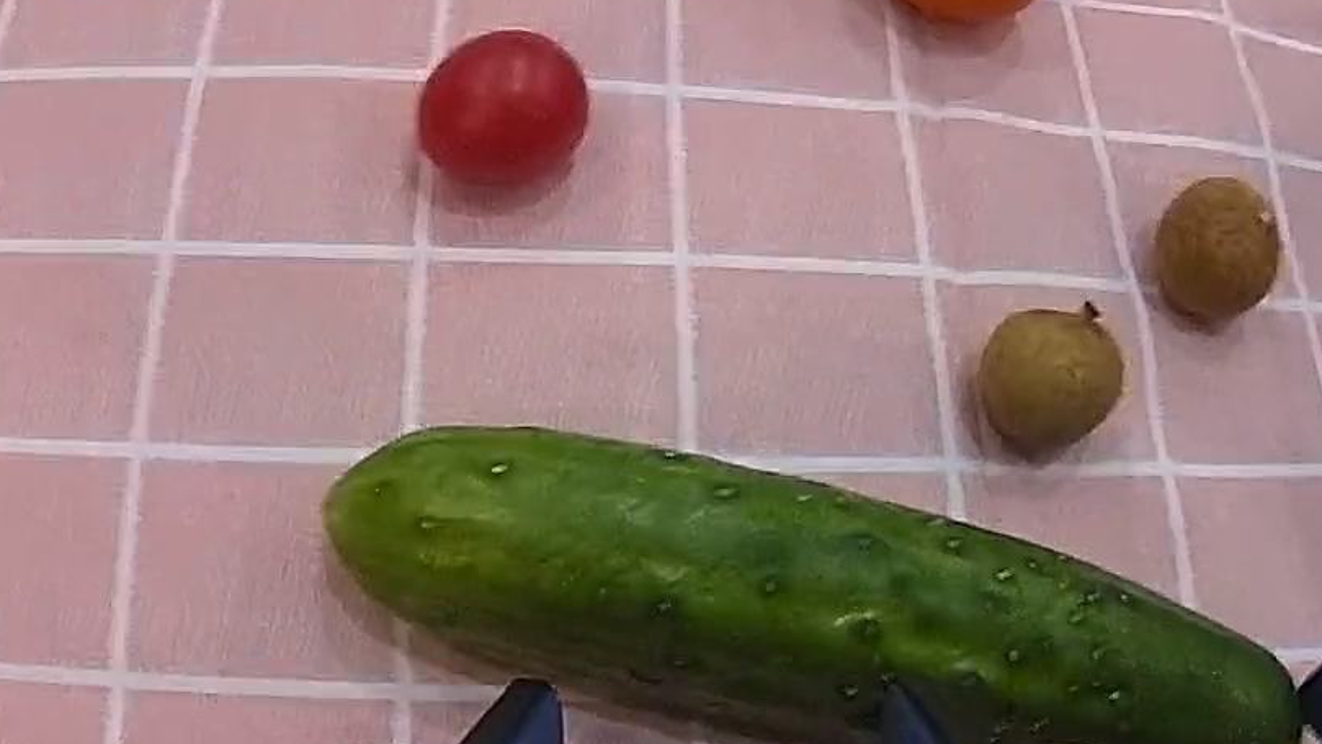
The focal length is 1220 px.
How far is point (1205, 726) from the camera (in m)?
0.172
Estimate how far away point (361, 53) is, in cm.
22.2
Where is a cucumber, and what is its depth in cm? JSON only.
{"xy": [664, 582], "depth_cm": 16.3}
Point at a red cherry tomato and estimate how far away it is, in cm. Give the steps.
Pixel: (500, 118)
Edge pixels: (419, 107), (589, 107)
Size in pixels = 589 - 419 = 170 px
Real size: about 3.0 cm
Distance = focal length * real size / size in pixels = 1220 * 3.0 / 170 = 21.5 cm
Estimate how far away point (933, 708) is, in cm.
12.9
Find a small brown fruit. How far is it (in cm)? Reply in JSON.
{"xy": [1218, 250], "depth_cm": 22.2}
